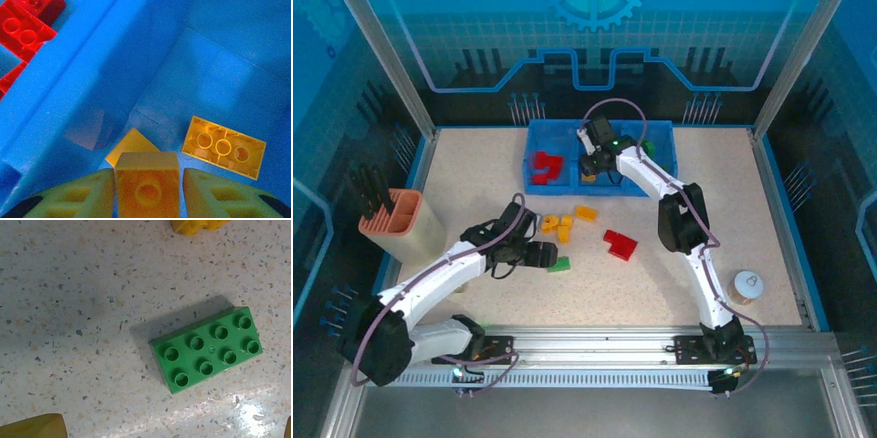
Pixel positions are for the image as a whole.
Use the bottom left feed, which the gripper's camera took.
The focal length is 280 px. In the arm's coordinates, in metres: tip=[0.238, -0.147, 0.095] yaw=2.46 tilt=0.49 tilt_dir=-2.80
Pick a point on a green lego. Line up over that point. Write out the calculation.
Green lego: at (206, 350)
Spot straight below the gripper: (138, 375)
Offset right in the picture ≈ 0.037 m
Offset up in the picture ≈ 0.017 m
Picture right, in the arm's axes = (cos(yaw), sin(yaw)) = (cos(2.46), sin(2.46)) = (-0.777, 0.630)
Picture up, in the arm's axes = (-sin(yaw), cos(yaw)) = (-0.630, -0.777)
Move = offset right × picture right + offset up × picture up = 0.037 × (-0.777, 0.630) + 0.017 × (-0.630, -0.777) = (-0.039, 0.010) m
Target = tip + move = (0.238, -0.147) + (-0.039, 0.010) = (0.199, -0.137) m
Length of the move = √((-0.039)² + 0.010²) = 0.040 m
Already lined up (within 0.02 m)? 0.040 ≥ 0.02, so no
